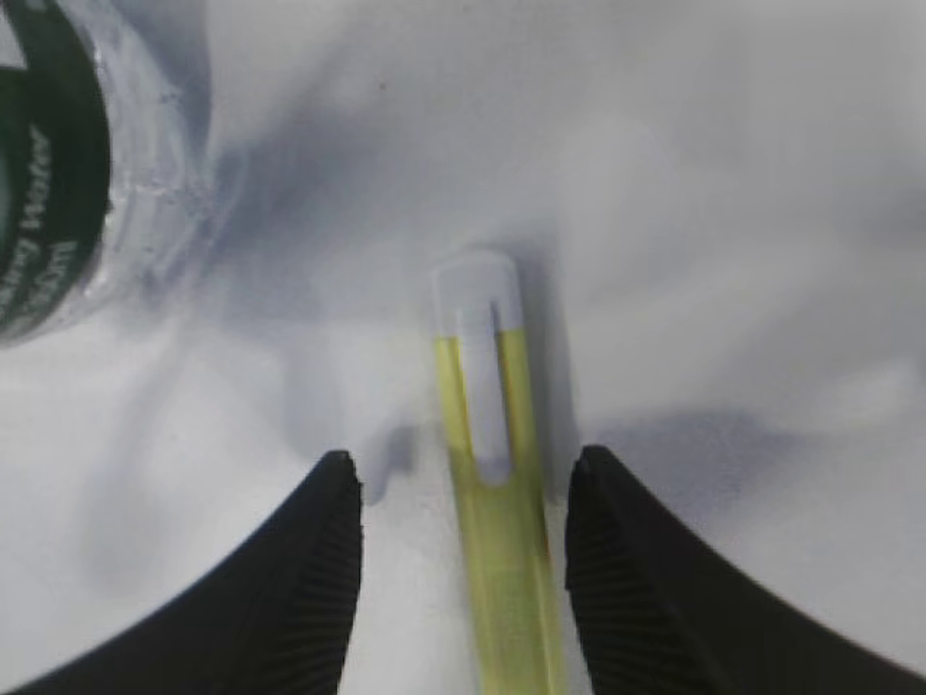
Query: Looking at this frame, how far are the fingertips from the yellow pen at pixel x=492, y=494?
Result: 7 mm
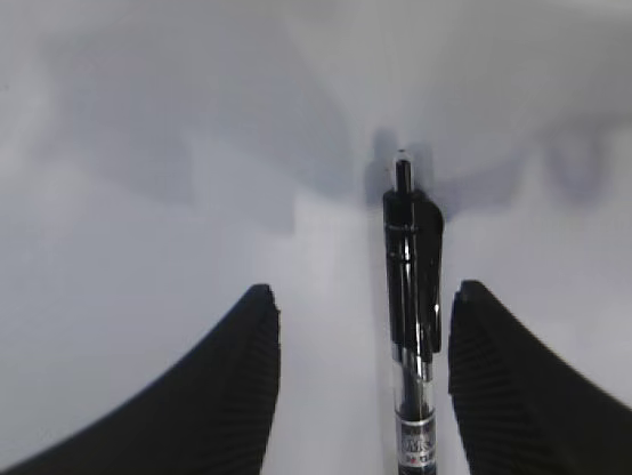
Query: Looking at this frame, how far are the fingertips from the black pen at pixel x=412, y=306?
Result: 35 mm
